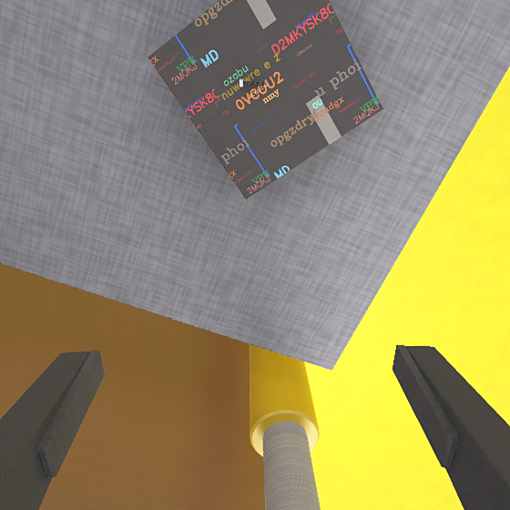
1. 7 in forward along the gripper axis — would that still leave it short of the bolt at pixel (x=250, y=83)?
Yes.
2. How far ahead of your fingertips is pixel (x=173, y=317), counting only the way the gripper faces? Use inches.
~12.3 in.
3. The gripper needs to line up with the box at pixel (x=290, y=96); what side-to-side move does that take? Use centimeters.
Right by 3.7 cm.
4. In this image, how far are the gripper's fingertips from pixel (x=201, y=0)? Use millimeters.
~345 mm.
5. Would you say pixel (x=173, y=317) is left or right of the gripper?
Left.
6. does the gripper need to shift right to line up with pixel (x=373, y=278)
Yes.
